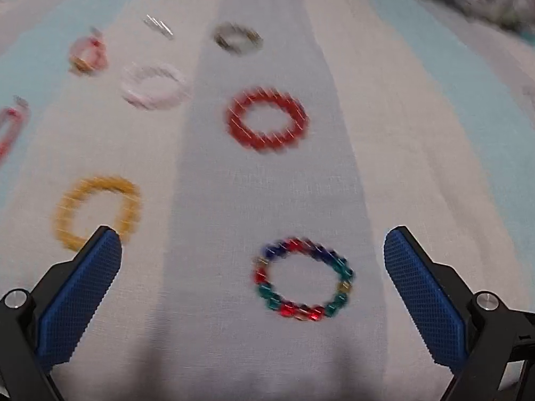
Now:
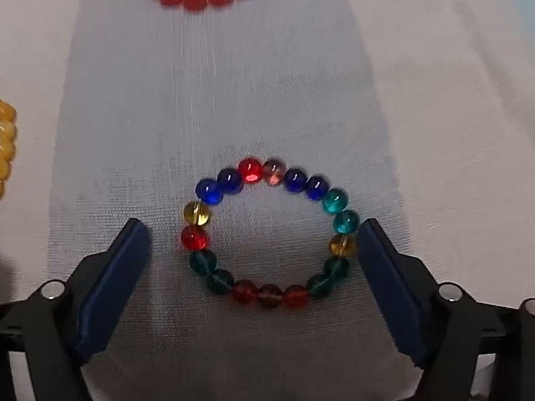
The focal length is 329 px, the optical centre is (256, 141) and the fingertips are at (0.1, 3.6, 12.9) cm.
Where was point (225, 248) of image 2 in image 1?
[278, 284]
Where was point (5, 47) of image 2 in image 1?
[125, 144]
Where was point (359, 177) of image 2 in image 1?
[356, 255]
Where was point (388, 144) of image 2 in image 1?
[372, 237]
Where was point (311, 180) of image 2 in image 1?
[329, 253]
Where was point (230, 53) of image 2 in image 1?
[283, 178]
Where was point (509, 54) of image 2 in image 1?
[464, 186]
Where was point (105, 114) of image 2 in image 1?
[206, 204]
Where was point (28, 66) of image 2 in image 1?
[147, 162]
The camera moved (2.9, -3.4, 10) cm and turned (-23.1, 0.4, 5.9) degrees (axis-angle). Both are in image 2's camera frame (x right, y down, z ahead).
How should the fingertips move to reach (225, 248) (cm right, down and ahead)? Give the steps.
Match in image 1: (278, 284)
Lens distortion: too large to triangulate
Depth by eye ≈ 11.9 cm
Right of the camera ≈ -1.2 cm
Down from the camera ≈ 4.1 cm
From the fingertips = (right, down, depth) − fingertips = (-1.2, 4.1, 11.9) − (0.1, 3.6, 12.9) = (-1.3, 0.5, -1.0) cm
Is that point where the fingertips would close? yes
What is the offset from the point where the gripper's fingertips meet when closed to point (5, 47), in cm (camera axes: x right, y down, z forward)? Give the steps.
Match in image 1: (125, 144)
Lens distortion: too large to triangulate
Depth by eye ≈ 14.6 cm
Right of the camera ≈ -14.8 cm
Down from the camera ≈ -5.6 cm
From the fingertips = (right, down, depth) − fingertips = (-14.8, -5.6, 14.6) − (0.1, 3.6, 12.9) = (-14.9, -9.2, 1.7) cm
Is that point where the fingertips would close? no
